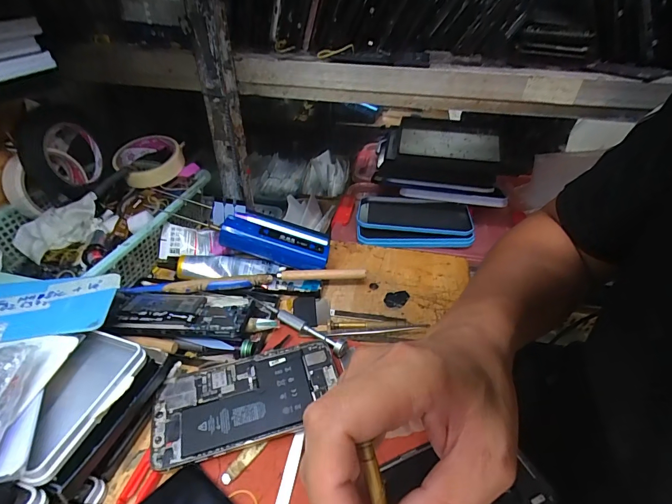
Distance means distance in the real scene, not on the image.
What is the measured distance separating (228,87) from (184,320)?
9.73 inches

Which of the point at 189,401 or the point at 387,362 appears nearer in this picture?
the point at 387,362

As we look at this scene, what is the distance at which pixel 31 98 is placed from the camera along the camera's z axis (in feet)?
1.43

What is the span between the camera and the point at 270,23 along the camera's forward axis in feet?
1.36

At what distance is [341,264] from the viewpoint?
1.581 feet

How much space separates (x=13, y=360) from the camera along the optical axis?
8.81 inches

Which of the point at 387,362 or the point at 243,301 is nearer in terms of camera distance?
the point at 387,362

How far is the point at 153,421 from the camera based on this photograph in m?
0.30

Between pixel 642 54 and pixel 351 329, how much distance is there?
0.40 m

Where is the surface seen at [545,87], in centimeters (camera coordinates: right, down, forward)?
(20.2, -15.8, 35.5)

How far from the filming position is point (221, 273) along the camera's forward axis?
1.429ft

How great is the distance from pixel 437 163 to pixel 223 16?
39.4cm

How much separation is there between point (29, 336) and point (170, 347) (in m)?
0.11

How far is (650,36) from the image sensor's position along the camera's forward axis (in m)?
0.35

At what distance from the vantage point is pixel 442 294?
44.1cm

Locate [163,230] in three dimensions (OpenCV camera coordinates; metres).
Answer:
(-0.210, -0.026, 0.449)

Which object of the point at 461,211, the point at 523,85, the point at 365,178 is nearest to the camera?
the point at 523,85

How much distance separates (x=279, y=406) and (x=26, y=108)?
1.442 feet

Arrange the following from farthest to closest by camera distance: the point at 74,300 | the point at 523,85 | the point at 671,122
the point at 523,85
the point at 74,300
the point at 671,122

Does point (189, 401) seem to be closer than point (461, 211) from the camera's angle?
Yes

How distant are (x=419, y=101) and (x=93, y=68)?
36.5 centimetres

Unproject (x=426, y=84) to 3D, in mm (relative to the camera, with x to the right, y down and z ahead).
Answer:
(92, -169, 373)

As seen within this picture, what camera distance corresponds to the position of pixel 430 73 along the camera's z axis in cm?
36.5
